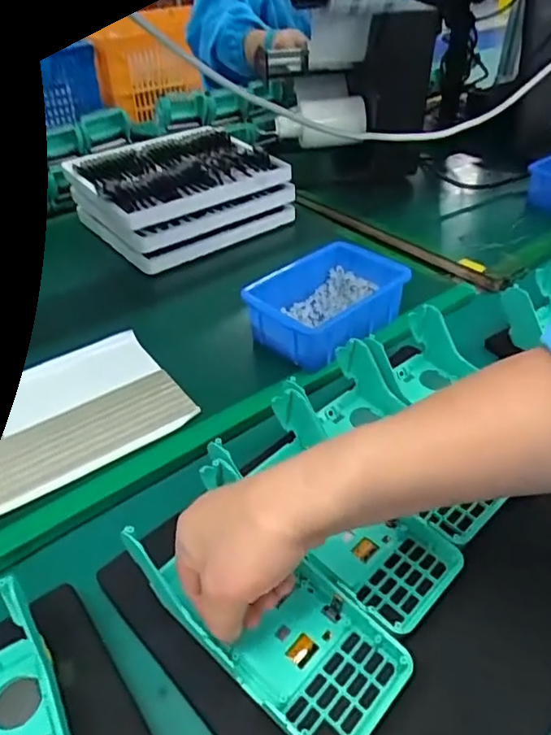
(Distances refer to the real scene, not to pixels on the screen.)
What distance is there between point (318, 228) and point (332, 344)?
29.8cm

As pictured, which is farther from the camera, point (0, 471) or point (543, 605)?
point (0, 471)

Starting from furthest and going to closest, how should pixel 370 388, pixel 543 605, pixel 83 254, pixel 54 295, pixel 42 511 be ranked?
pixel 83 254 → pixel 54 295 → pixel 370 388 → pixel 42 511 → pixel 543 605

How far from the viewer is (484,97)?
0.965 m

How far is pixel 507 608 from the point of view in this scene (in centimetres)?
35.0

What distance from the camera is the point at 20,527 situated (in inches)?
15.53

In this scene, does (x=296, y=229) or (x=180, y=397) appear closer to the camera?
(x=180, y=397)

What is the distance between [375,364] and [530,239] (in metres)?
0.343

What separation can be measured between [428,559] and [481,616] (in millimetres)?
45

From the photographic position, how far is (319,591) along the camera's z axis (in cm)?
34.8

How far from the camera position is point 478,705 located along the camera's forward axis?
0.313 m

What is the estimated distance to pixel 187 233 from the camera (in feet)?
2.160

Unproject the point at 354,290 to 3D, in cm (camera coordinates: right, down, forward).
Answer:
(8.2, -8.0, 57.1)

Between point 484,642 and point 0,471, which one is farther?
point 0,471

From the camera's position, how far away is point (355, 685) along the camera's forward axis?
31.2cm

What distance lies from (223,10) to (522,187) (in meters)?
0.666

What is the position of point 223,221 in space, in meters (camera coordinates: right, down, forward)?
(-0.063, -0.179, 0.678)

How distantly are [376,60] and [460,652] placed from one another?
76.4cm

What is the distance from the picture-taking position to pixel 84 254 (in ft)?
2.329

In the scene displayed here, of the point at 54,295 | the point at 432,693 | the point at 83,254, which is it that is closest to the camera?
the point at 432,693

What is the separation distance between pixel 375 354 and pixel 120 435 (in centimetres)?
22.1

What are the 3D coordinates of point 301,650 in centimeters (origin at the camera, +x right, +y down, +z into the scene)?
(1.5, 16.7, 32.4)

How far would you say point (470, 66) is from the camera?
96.4cm
